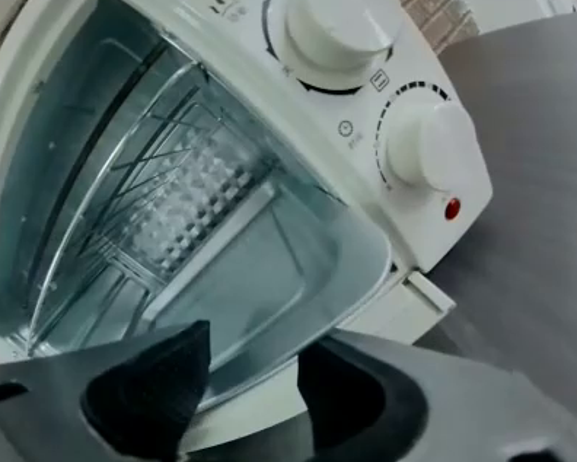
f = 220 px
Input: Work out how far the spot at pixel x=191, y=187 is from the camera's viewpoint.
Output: 31.5 centimetres
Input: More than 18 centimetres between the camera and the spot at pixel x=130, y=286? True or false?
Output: true
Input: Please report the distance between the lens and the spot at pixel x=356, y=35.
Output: 5.4 centimetres
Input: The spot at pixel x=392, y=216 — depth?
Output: 10.6 centimetres
